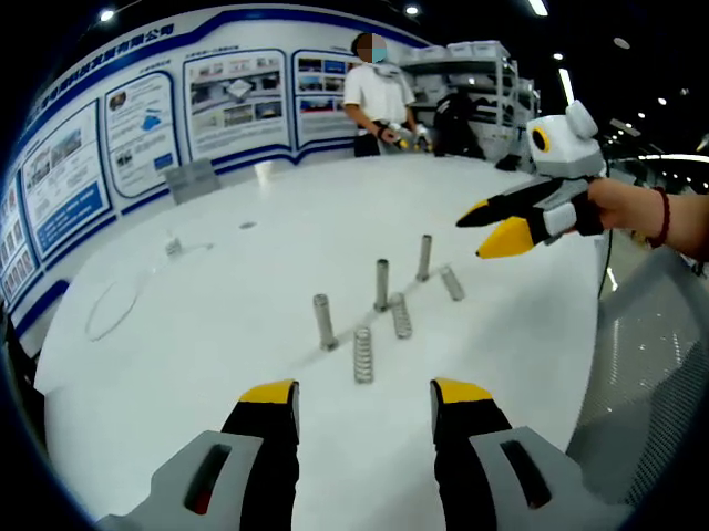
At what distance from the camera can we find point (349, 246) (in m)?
0.363

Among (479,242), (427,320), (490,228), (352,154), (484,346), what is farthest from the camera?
(352,154)

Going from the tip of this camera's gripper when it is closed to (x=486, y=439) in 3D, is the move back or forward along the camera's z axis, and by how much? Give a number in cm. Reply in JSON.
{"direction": "back", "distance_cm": 6.0}

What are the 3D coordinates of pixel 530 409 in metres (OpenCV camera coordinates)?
(0.140, 0.115, 0.131)

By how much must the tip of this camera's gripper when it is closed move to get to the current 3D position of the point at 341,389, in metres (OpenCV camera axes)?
(-0.018, 0.036, 0.055)

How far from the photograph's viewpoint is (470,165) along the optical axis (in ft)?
3.753

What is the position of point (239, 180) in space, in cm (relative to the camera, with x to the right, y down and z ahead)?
(-111.1, -83.4, 184.7)

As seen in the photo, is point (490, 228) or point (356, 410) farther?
point (490, 228)

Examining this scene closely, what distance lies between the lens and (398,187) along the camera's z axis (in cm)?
65.4

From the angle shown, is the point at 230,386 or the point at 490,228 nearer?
the point at 230,386

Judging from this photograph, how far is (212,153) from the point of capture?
5.058 feet

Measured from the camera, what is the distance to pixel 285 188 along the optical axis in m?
0.707

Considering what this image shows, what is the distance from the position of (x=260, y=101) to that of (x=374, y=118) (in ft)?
3.843

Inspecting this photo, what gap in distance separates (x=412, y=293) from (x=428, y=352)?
83mm

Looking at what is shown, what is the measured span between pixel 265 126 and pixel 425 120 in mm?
2005

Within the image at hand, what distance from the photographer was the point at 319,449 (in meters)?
0.127

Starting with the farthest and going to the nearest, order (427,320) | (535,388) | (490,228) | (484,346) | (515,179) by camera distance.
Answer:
(515,179) > (490,228) > (427,320) > (484,346) > (535,388)

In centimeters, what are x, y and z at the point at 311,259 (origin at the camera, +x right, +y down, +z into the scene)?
(-7.0, -1.7, 33.5)

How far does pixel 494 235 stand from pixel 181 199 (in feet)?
6.088

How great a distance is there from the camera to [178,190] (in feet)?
4.127

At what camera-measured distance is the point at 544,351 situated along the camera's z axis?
6.92 inches

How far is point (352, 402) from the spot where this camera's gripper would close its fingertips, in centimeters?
6.2

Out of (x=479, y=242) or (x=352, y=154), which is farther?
(x=352, y=154)

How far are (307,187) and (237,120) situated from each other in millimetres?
1620

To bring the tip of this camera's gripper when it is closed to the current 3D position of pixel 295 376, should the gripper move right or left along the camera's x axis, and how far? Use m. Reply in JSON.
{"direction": "left", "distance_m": 0.059}

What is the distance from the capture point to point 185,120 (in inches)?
47.86

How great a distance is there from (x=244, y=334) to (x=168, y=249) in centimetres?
29.2
